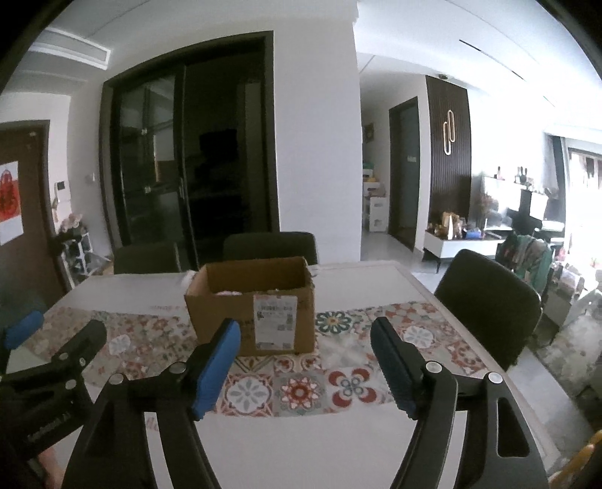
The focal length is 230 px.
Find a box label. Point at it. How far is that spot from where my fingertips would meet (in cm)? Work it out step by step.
Where the fingertips would meet: at (306, 323), depth ≈ 12.9 cm
Box label: at (274, 313), depth ≈ 39.6 cm
Forward = object depth − fingertip depth = 39.6 − 12.9 = 26.7 cm
Right of the fingertips ≈ -5.3 cm
Down from the fingertips ≈ 5.8 cm
Straight-line distance = √(forward² + right² + down²) = √(26.7² + (-5.3)² + 5.8²) = 27.8 cm
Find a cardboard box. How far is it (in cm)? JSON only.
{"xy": [283, 279], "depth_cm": 53.0}
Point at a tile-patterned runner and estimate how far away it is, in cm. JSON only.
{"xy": [337, 377], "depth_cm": 38.0}
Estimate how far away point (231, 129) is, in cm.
149.1
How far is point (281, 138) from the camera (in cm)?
139.5
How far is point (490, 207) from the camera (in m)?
2.102
